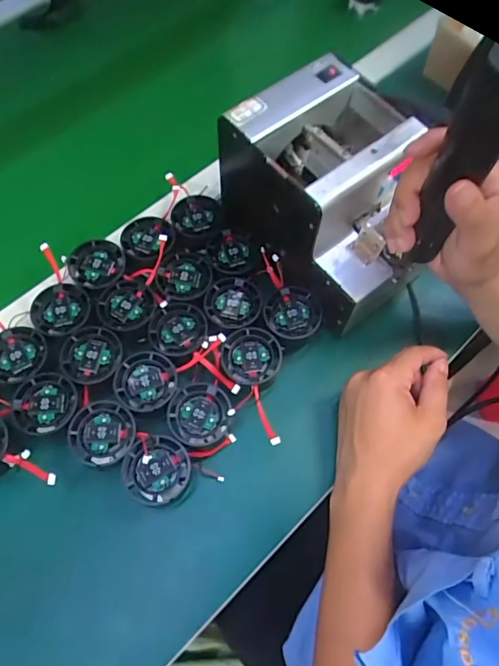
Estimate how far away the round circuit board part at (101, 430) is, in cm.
39.1
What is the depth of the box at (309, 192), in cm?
42.2
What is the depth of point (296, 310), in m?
0.433
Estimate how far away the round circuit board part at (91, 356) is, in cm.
42.0
